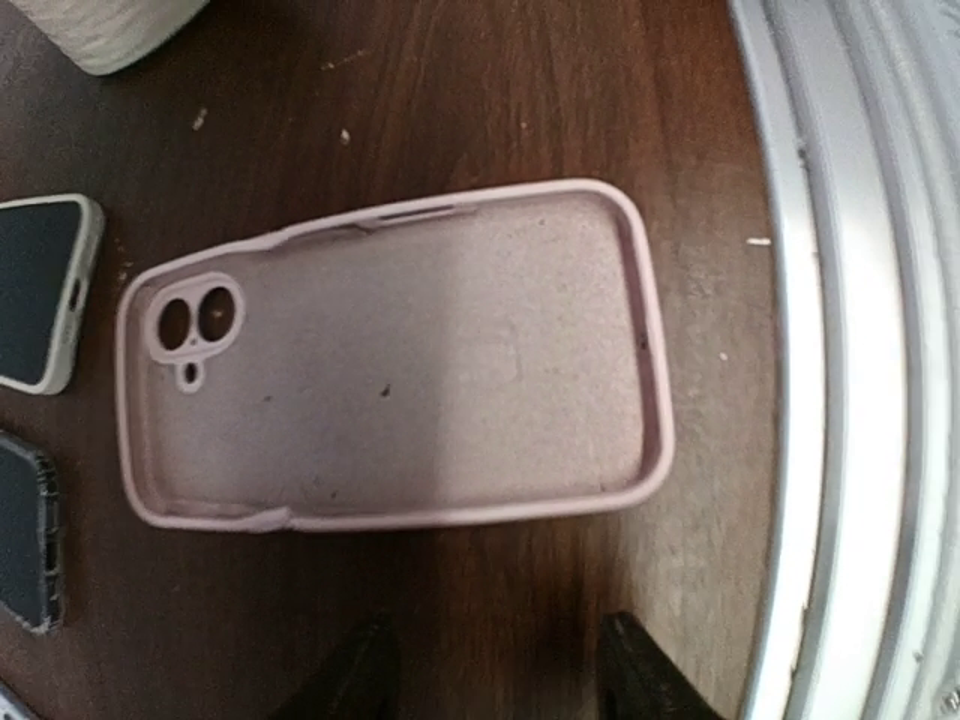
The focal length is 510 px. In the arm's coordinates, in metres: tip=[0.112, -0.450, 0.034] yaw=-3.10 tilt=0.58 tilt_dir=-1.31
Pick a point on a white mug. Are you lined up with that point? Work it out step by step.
White mug: pixel (114, 21)
Spot straight below the gripper: (511, 605)
Gap right in the image ≈ -0.149 m
Gap up in the image ≈ 0.192 m
Image right, in the arm's axes = (cos(yaw), sin(yaw)) = (cos(-3.10), sin(-3.10)) = (-0.999, -0.042)
Image up, in the arm's axes = (-sin(yaw), cos(yaw)) = (0.042, -0.999)
Move = gap right × image right + gap up × image up = -0.149 × (-0.999, -0.042) + 0.192 × (0.042, -0.999) = (0.157, -0.186) m
Target = tip + move = (0.112, -0.450) + (0.157, -0.186) = (0.269, -0.636) m
Distance to move = √(0.157² + (-0.186)²) = 0.243 m
Lined up (within 0.02 m)? 0.243 ≥ 0.02, so no
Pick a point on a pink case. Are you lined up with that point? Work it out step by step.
Pink case: pixel (435, 360)
Spot straight below the gripper: (511, 605)
Gap right in the image ≈ -0.018 m
Gap up in the image ≈ 0.061 m
Image right, in the arm's axes = (cos(yaw), sin(yaw)) = (cos(-3.10), sin(-3.10)) = (-0.999, -0.042)
Image up, in the arm's axes = (-sin(yaw), cos(yaw)) = (0.042, -0.999)
Move = gap right × image right + gap up × image up = -0.018 × (-0.999, -0.042) + 0.061 × (0.042, -0.999) = (0.021, -0.060) m
Target = tip + move = (0.112, -0.450) + (0.021, -0.060) = (0.133, -0.510) m
Distance to move = √(0.021² + (-0.060)²) = 0.064 m
Lined up (within 0.02 m)? 0.064 ≥ 0.02, so no
